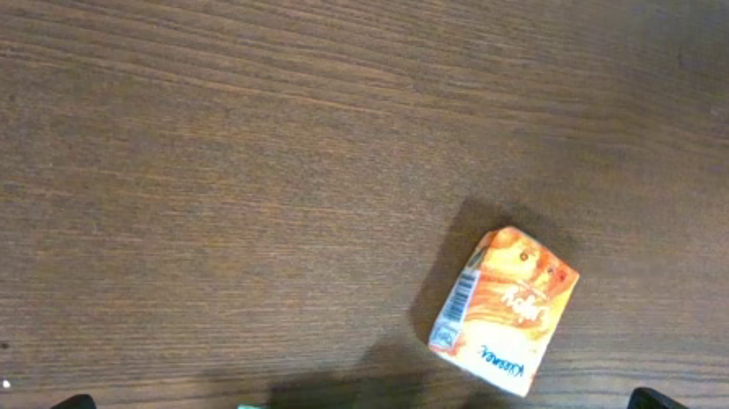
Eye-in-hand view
**Question:** I'd like the distance from the camera to point 367,251. Answer in inches. Just the number.
**Answer:** 10.8

**Question:** Distance of point 573,31 relative to point 26,334? Answer in inches. Just the number.
**Answer:** 13.0

**Question:** How far off is point 26,334 from whoever took this picture? Answer in inches. Just the number.
**Answer:** 8.9

**Question:** Is point 470,385 more distant from the camera than 20 inches?
**Answer:** No.

